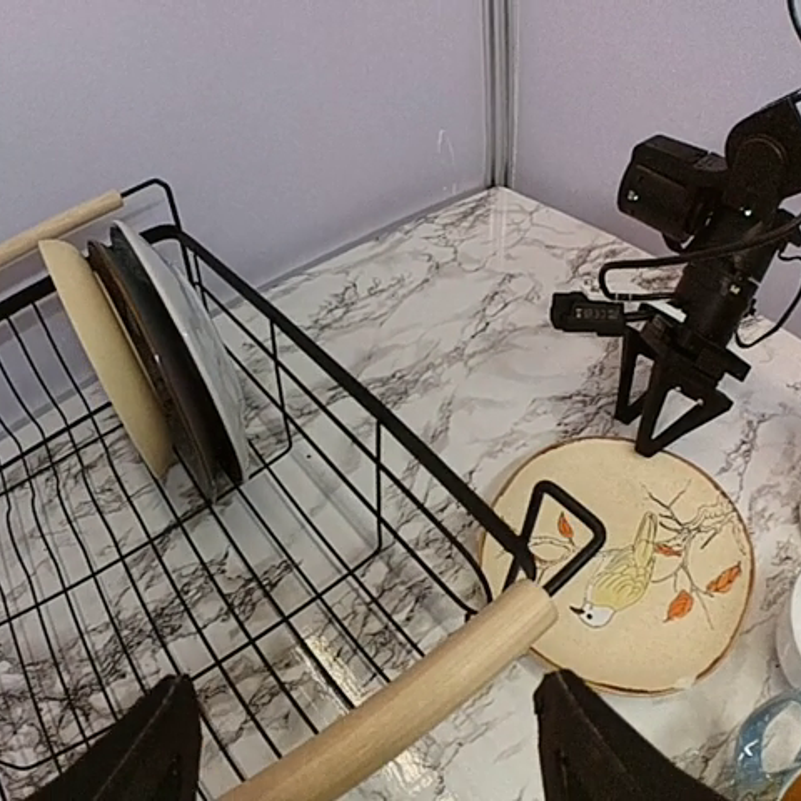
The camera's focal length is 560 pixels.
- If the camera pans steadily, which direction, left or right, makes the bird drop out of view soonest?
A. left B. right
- A
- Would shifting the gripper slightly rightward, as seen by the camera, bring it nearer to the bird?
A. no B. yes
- B
